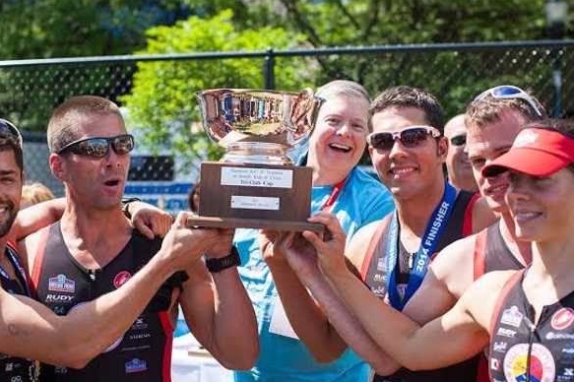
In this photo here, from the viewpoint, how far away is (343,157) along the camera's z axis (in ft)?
13.8

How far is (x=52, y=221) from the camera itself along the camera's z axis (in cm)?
372

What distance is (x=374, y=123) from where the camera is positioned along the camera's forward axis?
3.43 meters

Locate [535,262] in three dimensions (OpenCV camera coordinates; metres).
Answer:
(0.77, 0.22, 2.61)

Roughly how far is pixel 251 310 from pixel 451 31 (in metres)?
12.2

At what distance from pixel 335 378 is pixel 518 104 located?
1.59 m

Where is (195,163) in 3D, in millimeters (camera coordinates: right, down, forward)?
(-800, -236, 7361)

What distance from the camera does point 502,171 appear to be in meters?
2.64

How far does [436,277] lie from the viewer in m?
3.00

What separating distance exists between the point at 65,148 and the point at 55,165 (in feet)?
0.44

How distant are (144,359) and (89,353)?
0.35 metres

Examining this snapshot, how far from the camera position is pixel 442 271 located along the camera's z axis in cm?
298

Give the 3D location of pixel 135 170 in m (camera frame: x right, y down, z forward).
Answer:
(-1.39, -0.18, 7.70)

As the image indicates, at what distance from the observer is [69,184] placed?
3.36 meters

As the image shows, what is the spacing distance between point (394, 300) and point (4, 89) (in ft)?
20.4

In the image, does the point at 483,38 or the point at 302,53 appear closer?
the point at 302,53

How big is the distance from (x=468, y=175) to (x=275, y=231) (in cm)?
235

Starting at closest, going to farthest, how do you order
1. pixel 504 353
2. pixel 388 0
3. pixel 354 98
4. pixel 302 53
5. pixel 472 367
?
pixel 504 353
pixel 472 367
pixel 354 98
pixel 302 53
pixel 388 0

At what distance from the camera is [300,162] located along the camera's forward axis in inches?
177

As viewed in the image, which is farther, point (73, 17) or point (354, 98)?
point (73, 17)

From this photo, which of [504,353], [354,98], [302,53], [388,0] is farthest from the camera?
[388,0]

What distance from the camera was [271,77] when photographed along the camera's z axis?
6.01 meters

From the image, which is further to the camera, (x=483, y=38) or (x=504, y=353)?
(x=483, y=38)
